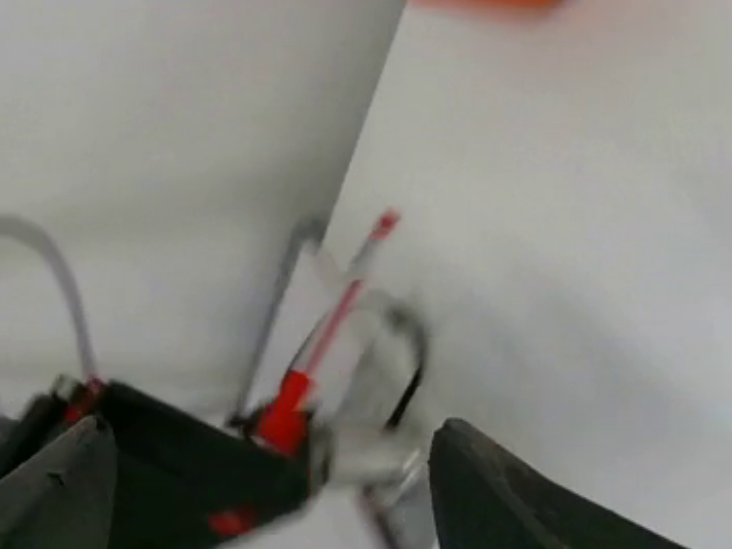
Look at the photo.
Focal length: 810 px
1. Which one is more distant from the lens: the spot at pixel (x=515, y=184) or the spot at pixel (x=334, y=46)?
the spot at pixel (x=334, y=46)
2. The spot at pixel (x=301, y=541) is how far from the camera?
892 mm
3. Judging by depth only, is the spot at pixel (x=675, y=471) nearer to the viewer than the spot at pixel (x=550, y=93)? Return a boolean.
true
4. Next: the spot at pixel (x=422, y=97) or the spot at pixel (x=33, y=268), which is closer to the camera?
the spot at pixel (x=422, y=97)
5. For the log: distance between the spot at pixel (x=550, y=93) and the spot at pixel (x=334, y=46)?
349 mm
